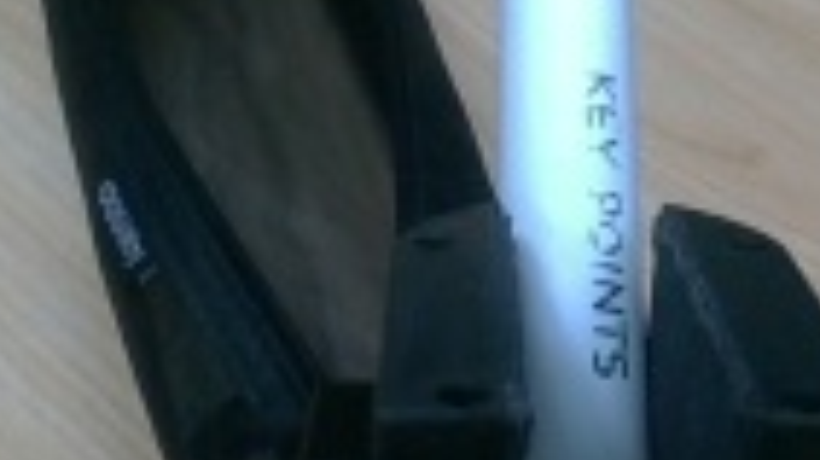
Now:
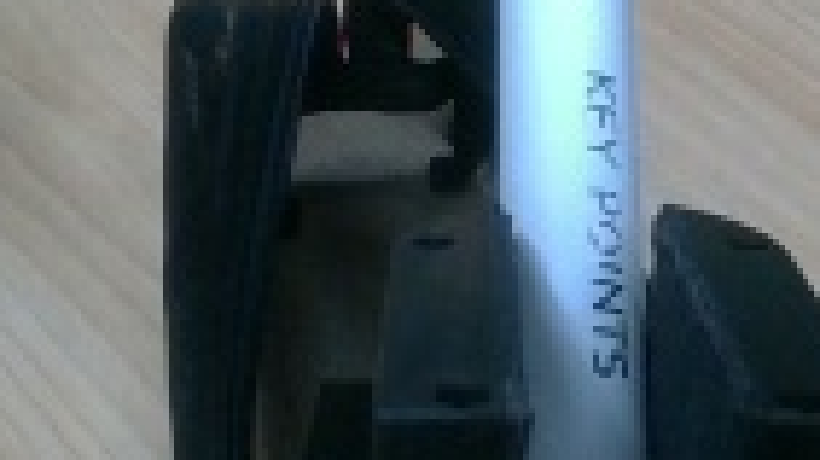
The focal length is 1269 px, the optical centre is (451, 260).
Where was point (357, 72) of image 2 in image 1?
out of view
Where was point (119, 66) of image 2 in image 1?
out of view
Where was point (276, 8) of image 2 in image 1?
out of view
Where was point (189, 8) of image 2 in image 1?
out of view
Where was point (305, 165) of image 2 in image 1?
out of view
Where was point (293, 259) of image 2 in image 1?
out of view
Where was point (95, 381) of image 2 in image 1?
out of view
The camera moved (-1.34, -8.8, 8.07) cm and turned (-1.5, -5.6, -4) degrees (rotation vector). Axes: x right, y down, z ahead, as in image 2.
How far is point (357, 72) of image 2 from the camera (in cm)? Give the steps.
Match in image 1: out of view, so can't triangulate
Depth by eye ≈ 25.5 cm
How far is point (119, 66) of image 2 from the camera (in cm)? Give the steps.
Match in image 1: out of view, so can't triangulate
Depth by eye ≈ 29.9 cm
